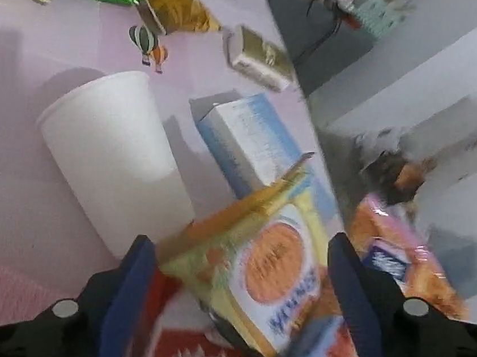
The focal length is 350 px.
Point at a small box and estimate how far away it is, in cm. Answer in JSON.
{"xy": [259, 57], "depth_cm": 37.1}
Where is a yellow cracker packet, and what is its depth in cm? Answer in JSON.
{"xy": [264, 270], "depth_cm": 15.2}
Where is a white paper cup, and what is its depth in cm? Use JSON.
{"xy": [117, 145], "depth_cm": 16.4}
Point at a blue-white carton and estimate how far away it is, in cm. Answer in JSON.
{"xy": [259, 140], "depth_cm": 29.1}
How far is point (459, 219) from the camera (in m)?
1.471
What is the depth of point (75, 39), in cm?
24.7
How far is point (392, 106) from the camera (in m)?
1.476
